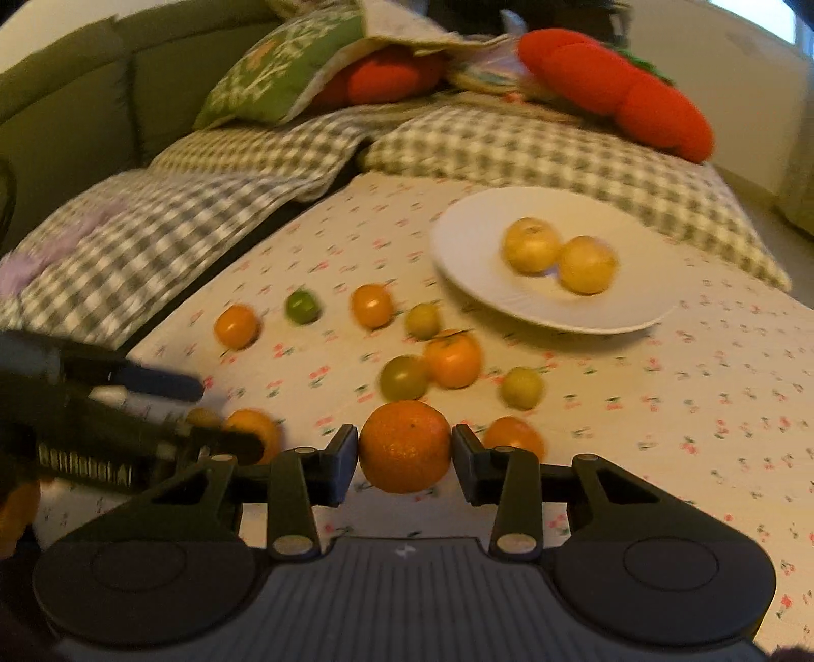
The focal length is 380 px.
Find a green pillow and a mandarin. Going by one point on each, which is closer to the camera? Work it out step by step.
Green pillow: at (285, 66), depth ≈ 44.3 cm
Mandarin: at (406, 453), depth ≈ 12.6 cm
Depths: 12.6 < 44.3
Closer: mandarin
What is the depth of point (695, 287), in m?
0.302
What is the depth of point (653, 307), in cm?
23.0
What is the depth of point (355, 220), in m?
0.407
